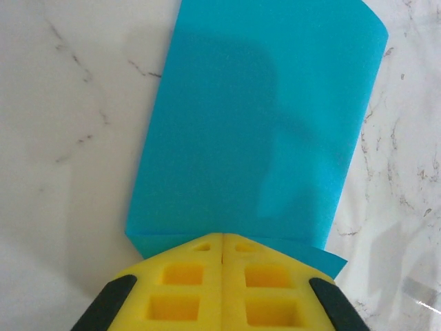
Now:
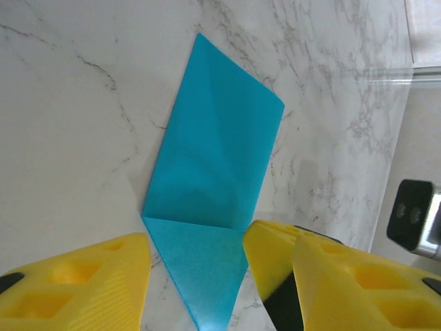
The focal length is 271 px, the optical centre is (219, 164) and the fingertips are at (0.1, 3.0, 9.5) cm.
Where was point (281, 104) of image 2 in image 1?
[383, 30]
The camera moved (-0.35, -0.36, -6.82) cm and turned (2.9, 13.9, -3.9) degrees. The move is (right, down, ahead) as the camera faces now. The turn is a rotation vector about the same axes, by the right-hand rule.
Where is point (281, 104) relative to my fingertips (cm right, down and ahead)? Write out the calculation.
Match in image 1: (383, 30)
Lens distortion: small
Without the rotation = (383, 30) rotated by (-2.9, -13.9, 3.9) degrees = (308, 68)
Shift in y = 68 − 104 = -36 px
Pixels from centre = 68 − 164 = -96 px
Depth = (focal length × move down − pixels from centre × move ahead) ÷ shift = (271 × (-0.36) − (-96) × (-6.82)) ÷ (-36) = (-97.56 − 654.72) ÷ (-36) = -752.28 ÷ (-36) = 20.9 cm
Right of the camera = (x − centre x) × depth ÷ focal length = (281 − 219) × 20.9 ÷ 271 = 4.8 cm
Down from the camera = (y − centre y) × depth ÷ focal length = (104 − 164) × 20.9 ÷ 271 = -4.6 cm
Offset = (right, down, depth) − fingertips = (4.8, -4.6, 20.9) − (0.1, 3.0, 9.5) = (4.7, -7.6, 11.4) cm
Would the fingertips close on that exact spot? no
